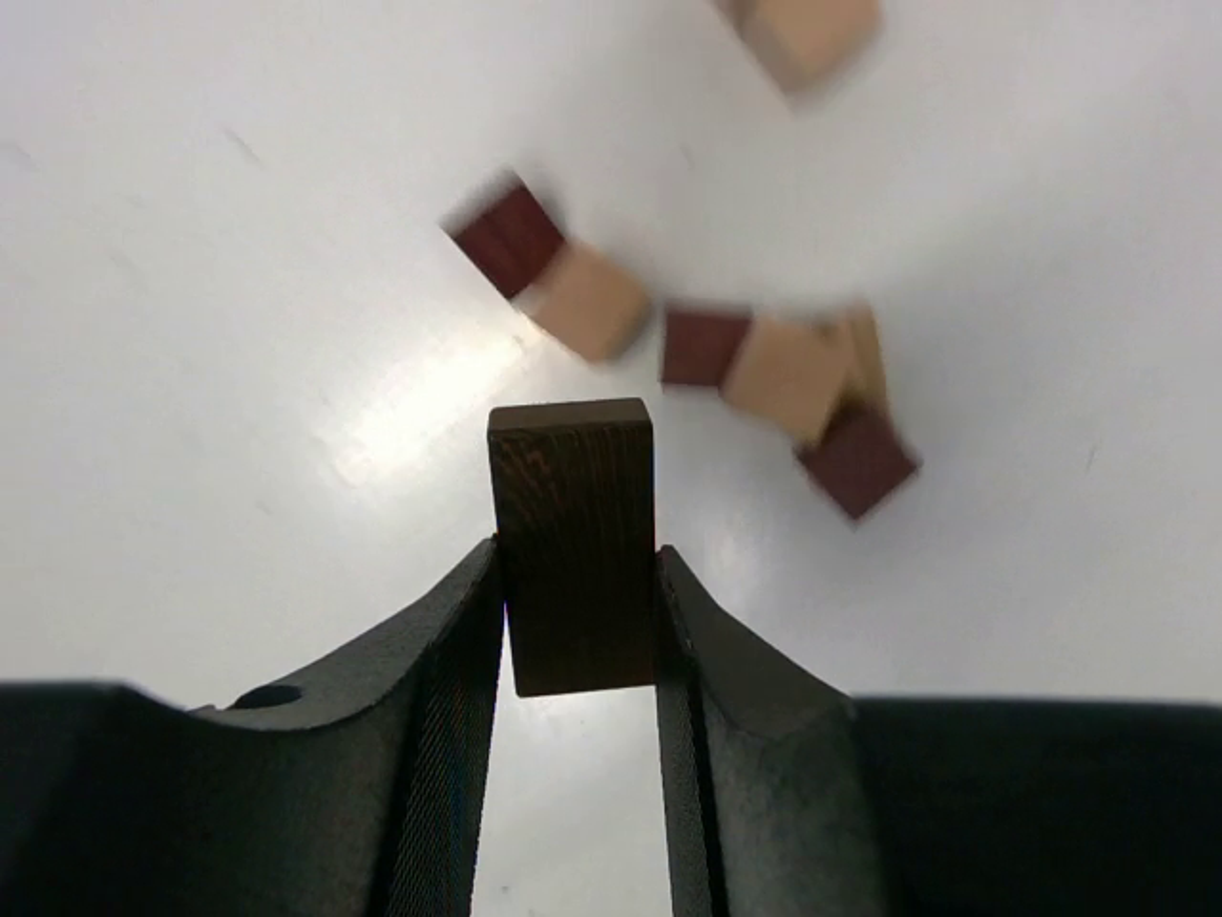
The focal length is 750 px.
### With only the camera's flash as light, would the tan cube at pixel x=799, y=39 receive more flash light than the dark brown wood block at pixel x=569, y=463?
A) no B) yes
A

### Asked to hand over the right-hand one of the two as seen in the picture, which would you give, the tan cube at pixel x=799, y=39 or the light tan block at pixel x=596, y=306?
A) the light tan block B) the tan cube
B

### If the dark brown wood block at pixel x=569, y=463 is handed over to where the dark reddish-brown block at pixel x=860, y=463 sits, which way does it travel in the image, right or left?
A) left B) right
B

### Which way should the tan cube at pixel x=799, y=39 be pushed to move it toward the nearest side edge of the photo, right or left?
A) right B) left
A

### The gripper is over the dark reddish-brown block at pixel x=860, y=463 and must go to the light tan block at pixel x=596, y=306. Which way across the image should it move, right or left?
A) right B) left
B

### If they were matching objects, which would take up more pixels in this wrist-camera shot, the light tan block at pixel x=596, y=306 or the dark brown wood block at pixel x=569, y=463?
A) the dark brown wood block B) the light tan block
A

